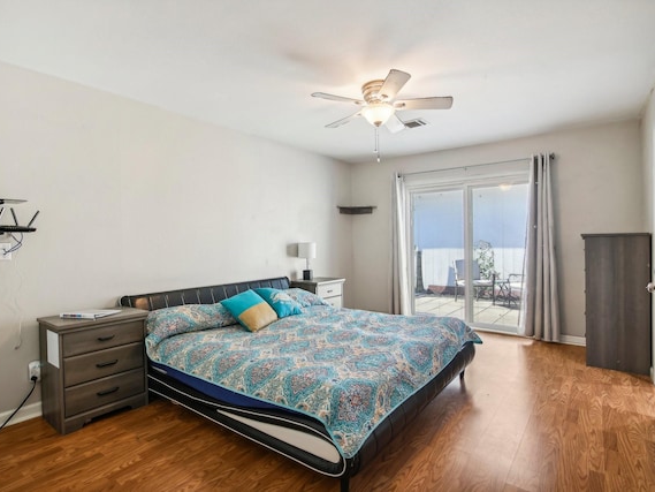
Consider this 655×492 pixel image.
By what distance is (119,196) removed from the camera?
3144 millimetres

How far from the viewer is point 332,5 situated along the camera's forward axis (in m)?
2.02

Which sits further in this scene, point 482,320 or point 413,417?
point 482,320

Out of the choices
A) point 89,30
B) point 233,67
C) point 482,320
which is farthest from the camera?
point 482,320

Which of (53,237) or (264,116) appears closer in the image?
(53,237)

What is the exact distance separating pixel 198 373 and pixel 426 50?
8.73 feet

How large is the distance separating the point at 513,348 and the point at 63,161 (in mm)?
4850

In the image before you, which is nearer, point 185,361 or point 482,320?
point 185,361

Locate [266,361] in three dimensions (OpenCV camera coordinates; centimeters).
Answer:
(-38, 71, 226)

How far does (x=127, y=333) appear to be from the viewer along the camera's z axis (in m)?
2.74

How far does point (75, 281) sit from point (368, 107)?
2702mm

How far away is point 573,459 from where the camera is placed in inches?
85.2

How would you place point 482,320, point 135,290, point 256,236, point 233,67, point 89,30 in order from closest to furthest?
point 89,30 < point 233,67 < point 135,290 < point 256,236 < point 482,320

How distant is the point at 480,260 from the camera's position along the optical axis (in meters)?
5.27

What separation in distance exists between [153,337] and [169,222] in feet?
3.98

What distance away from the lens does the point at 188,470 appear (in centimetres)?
202

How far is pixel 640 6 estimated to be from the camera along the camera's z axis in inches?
84.2

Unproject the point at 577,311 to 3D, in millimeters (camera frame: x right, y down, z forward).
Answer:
(2977, 786, 4528)

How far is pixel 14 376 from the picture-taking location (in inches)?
101

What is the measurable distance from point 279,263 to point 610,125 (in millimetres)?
4169

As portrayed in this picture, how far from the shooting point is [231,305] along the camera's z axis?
324 cm

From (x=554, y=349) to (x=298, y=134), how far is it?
387 cm

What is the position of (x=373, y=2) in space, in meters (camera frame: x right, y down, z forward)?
(0.25, -1.32, 2.02)
